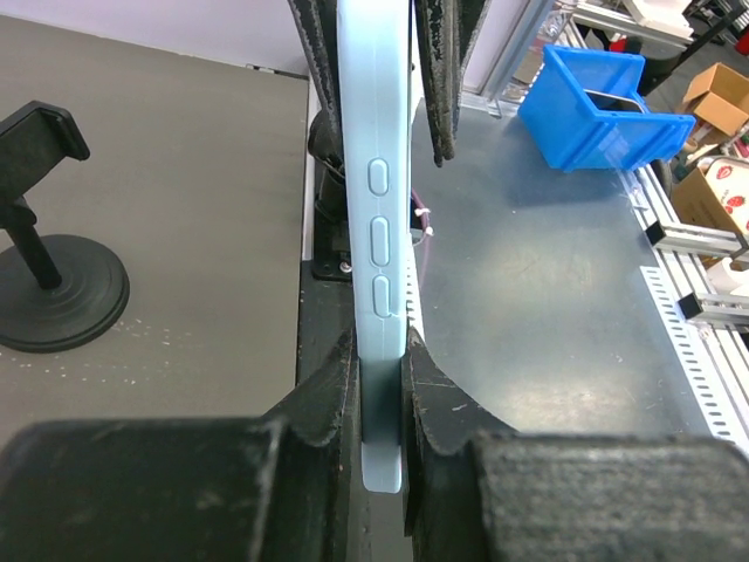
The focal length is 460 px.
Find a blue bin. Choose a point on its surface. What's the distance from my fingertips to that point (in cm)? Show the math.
Where the fingertips would meet: pixel (383, 340), depth ≈ 14.9 cm
Blue bin: pixel (591, 105), depth ≈ 61.8 cm
Ahead = object depth − fingertip depth = 61.8 − 14.9 = 46.9 cm
Right of the fingertips ≈ 28.7 cm
Down from the fingertips ≈ -25.9 cm
Distance = √(ahead² + right² + down²) = √(46.9² + 28.7² + (-25.9)²) = 60.8 cm
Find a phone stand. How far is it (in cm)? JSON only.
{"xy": [52, 276], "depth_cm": 37.1}
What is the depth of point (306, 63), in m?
0.714
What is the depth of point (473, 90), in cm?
76.5
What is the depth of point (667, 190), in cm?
78.8
